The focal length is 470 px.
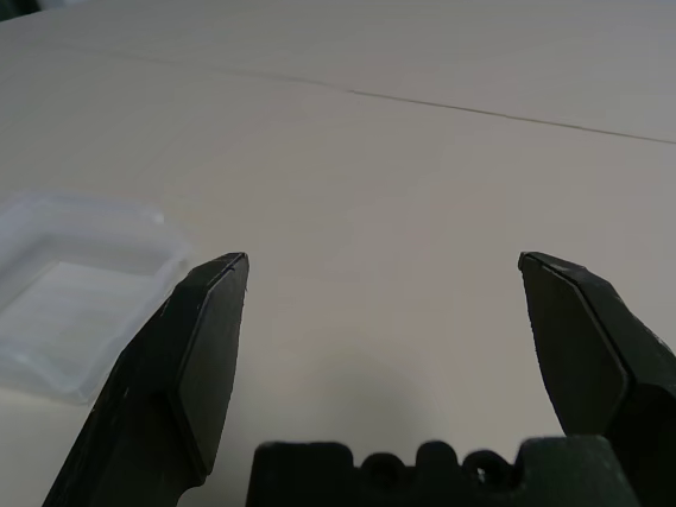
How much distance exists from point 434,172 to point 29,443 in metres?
0.29

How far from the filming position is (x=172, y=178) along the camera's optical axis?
36.5 cm

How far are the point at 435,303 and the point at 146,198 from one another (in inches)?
8.71

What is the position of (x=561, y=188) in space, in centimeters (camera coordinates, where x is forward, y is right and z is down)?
(32.8, 16.0, -4.7)

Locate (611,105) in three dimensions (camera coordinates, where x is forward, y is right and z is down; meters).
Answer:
(0.431, 0.259, -0.141)

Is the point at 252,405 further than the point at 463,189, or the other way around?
the point at 463,189

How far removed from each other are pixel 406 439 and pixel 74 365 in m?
0.16

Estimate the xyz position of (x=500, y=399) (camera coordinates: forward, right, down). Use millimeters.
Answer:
(204, 71, 64)

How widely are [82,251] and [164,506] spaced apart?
0.25 m

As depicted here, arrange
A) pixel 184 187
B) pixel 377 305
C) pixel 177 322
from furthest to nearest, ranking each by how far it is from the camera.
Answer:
pixel 184 187, pixel 377 305, pixel 177 322

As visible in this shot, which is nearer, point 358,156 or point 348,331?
point 348,331

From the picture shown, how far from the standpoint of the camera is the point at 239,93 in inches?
19.70

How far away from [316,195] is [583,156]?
0.21m

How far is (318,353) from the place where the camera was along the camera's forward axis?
0.23 metres

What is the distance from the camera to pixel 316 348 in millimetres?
234

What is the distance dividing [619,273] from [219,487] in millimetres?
233

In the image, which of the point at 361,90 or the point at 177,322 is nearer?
the point at 177,322

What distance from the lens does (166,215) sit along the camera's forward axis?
32.3 cm

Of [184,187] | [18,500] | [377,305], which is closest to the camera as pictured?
[18,500]

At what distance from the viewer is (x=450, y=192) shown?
0.33 metres

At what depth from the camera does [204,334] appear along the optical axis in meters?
0.09

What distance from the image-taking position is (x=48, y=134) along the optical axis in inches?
17.31

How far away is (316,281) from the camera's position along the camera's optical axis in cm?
27.0
